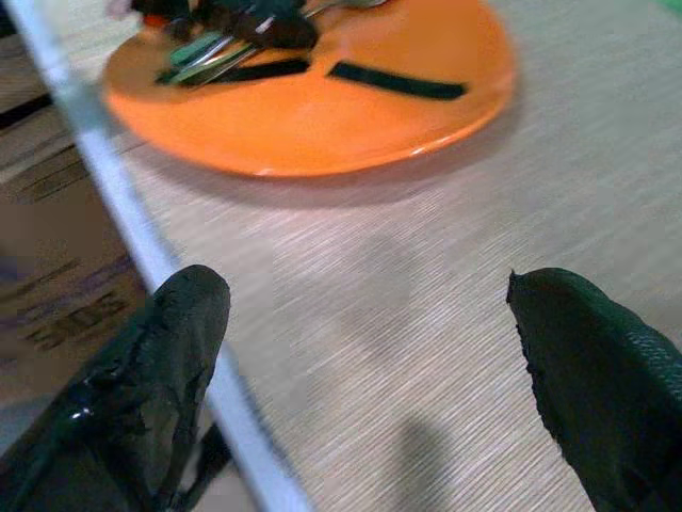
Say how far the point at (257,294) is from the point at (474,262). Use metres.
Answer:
That's roughly 0.088 meters.
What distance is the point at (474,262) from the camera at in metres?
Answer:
The depth is 0.173 meters.
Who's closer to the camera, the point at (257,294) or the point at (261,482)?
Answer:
The point at (261,482) is nearer.
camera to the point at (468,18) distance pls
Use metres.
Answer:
About 0.246 meters from the camera.
